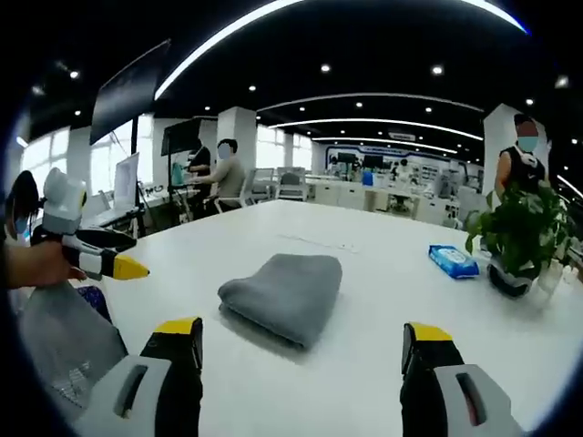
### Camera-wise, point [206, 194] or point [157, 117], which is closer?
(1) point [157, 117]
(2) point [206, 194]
2

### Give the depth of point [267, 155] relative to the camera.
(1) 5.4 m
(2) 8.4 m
1

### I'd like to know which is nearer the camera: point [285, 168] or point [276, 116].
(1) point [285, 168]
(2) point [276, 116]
1

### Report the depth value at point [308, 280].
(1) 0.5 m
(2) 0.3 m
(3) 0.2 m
2

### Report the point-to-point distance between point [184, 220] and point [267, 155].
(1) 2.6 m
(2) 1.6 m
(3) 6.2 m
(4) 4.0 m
4

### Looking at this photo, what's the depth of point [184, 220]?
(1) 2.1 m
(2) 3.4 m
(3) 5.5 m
1

